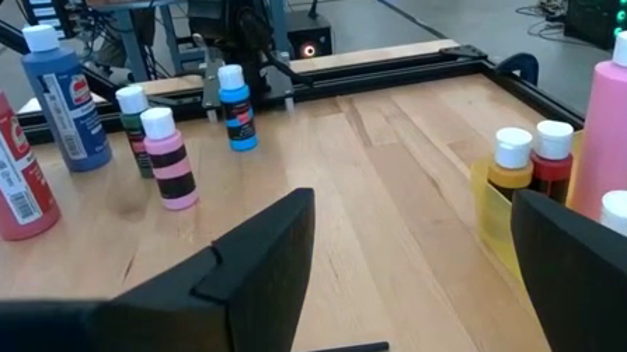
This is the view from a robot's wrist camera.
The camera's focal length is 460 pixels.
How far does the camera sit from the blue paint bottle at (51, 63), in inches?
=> 18.5 in.
